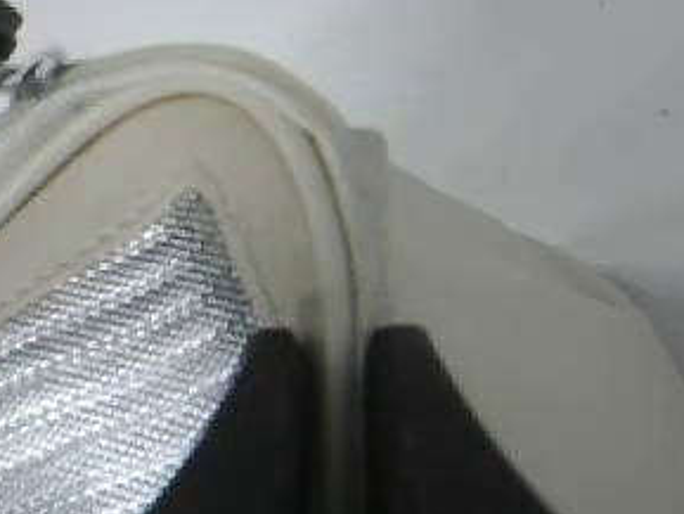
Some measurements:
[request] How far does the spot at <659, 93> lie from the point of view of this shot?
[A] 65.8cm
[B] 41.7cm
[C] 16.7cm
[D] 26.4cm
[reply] [D]
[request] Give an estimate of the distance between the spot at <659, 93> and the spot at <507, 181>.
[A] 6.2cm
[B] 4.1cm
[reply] [B]
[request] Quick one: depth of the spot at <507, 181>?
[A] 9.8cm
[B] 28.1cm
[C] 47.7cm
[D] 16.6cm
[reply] [B]
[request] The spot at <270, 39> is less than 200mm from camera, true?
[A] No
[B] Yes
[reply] [A]
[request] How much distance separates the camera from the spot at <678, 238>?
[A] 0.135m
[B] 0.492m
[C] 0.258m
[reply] [C]
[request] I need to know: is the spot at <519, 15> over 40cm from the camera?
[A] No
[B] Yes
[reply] [A]
